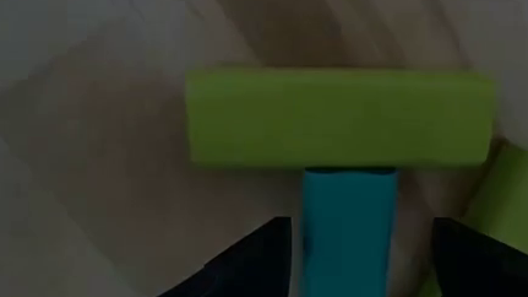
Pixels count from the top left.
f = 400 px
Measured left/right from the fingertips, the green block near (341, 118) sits 7 mm to the left.
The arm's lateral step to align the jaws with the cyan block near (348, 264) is 4 mm to the left.
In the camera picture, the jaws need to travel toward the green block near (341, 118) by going up.
